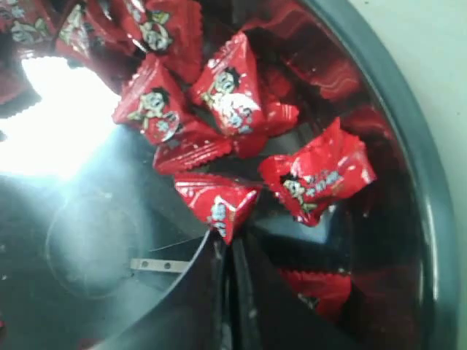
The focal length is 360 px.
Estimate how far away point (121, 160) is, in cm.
13.8
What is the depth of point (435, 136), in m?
0.132
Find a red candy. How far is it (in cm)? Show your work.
Pixel: (222, 202)
Opposite edges: (183, 173), (247, 217)
Span in pixels = sqrt((247 - 183)^2 + (217 - 173)^2) = 78 px
Physical span ≈ 2.4 cm
Depth = focal length * physical span / span in pixels = 360 * 2.4 / 78 = 11.1 cm
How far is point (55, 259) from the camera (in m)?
0.140
